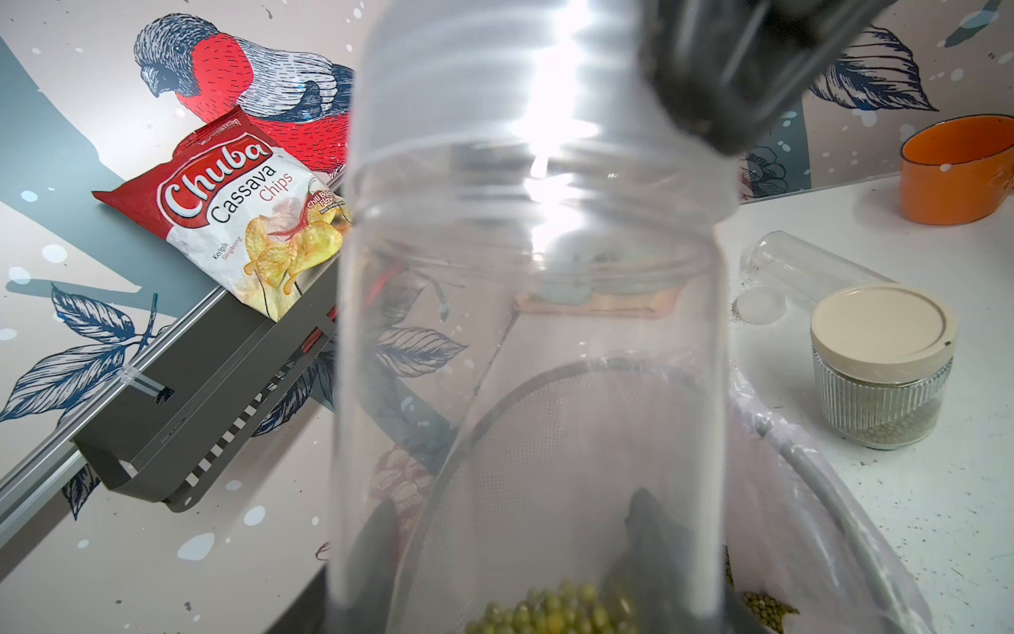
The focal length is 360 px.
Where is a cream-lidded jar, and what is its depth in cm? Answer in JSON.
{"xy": [882, 328], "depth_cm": 27.6}
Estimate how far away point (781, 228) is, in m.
0.567
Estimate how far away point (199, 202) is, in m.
0.395
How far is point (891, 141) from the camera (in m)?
0.550
